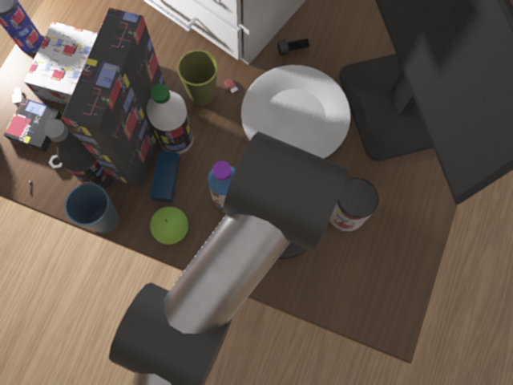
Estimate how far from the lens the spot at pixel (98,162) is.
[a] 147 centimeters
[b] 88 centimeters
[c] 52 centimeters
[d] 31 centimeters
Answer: b
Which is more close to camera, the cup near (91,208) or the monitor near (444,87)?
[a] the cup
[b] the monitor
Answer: b
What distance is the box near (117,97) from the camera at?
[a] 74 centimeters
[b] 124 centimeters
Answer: a
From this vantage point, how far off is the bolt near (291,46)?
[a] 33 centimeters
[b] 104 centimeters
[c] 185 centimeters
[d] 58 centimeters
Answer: b
